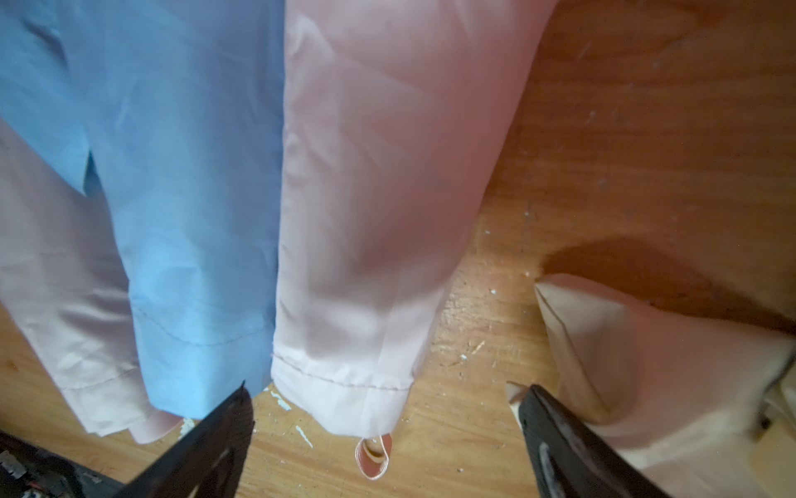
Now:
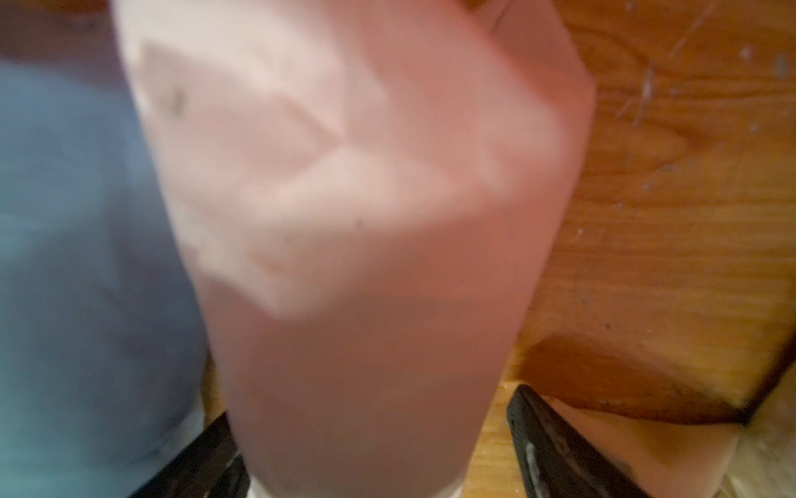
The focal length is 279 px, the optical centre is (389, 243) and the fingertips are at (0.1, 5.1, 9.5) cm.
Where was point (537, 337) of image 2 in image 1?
[557, 223]
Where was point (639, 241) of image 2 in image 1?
[654, 120]
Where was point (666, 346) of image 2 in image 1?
[698, 238]
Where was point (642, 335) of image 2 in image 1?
[668, 224]
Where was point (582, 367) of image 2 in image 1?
[605, 257]
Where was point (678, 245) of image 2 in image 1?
[698, 123]
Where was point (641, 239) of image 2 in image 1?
[657, 118]
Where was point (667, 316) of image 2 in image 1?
[695, 202]
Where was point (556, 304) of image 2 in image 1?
[573, 188]
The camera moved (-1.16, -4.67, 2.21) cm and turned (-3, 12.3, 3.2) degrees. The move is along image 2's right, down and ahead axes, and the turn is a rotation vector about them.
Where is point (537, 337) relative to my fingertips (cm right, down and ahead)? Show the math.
Same point in image 1: (557, 223)
Lens distortion: small
Corrected for the turn = (557, 223) rotated by (3, -12.3, -3.2) degrees = (483, 204)
Shift in y = 204 - 337 = -133 px
Pixels from centre = 204 - 243 = -39 px
Depth = (focal length * move down - pixels from centre * move ahead) / shift = (279 * (-4.67) - (-39) * 2.21) / (-133) = (-1302.93 - (-86.19)) / (-133) = -1216.74 / (-133) = 9.1 cm
Right of the camera ~ 4.8 cm
Down from the camera ~ 2.9 cm
From the fingertips = (right, down, depth) - fingertips = (4.8, 2.9, 9.1) - (0.1, 5.1, 9.5) = (4.7, -2.2, -0.4) cm
Between the fingers? no
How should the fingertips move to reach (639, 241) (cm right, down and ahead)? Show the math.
Same point in image 1: (654, 120)
Lens distortion: small
Corrected for the turn = (654, 120) rotated by (3, -12.3, -3.2) degrees = (556, 111)
Shift in y = 111 - 241 = -130 px
Pixels from centre = 111 - 243 = -132 px
Depth = (focal length * move down - pixels from centre * move ahead) / shift = (279 * (-4.67) - (-132) * 2.21) / (-130) = (-1302.93 - (-291.72)) / (-130) = -1011.21 / (-130) = 7.8 cm
Right of the camera = (x - centre x) * depth / focal length = (639 - 389) * 7.8 / 279 = 7.0 cm
Down from the camera = (y - centre y) * depth / focal length = (241 - 243) * 7.8 / 279 = -0.1 cm
From the fingertips = (right, down, depth) - fingertips = (7.0, -0.1, 7.8) - (0.1, 5.1, 9.5) = (6.9, -5.2, -1.7) cm
Between the fingers? no
